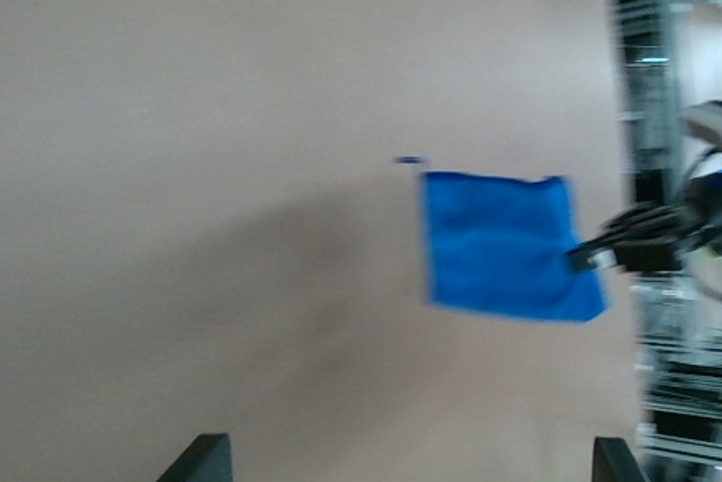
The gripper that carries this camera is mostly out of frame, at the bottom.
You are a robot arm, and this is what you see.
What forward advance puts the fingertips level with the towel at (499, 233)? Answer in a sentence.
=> Projected onto the approach axis, the distance from the fingertips to the towel comes to 38.7 centimeters.
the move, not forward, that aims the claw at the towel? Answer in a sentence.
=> The planar move that aligns the end effector with the towel is 5.4 centimeters right and 3.5 centimeters up.
